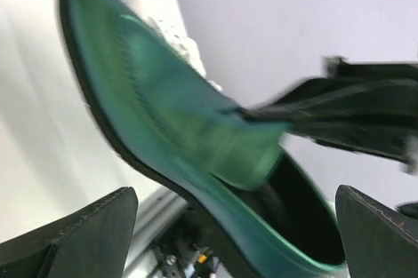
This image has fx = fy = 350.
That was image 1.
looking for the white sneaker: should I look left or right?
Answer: Left.
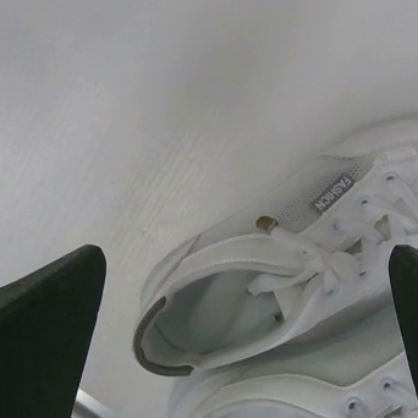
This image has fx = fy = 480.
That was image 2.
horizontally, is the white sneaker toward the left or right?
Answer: Right.
